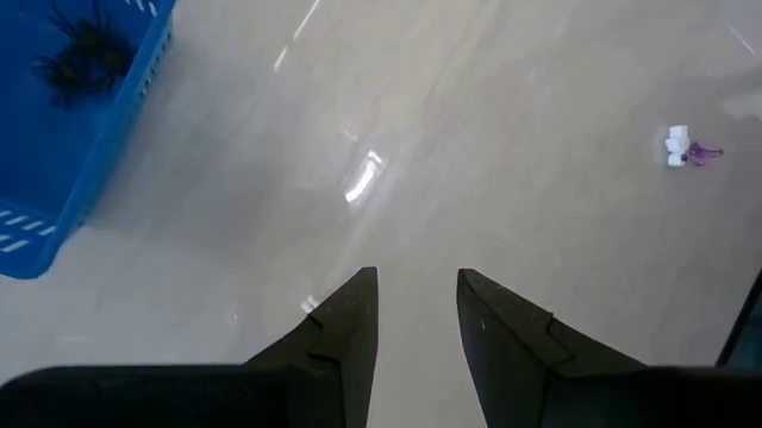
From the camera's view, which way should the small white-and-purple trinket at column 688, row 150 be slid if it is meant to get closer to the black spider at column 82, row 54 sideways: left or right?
left
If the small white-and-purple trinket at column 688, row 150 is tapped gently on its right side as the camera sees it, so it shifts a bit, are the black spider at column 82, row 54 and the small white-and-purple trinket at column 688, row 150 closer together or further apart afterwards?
closer together
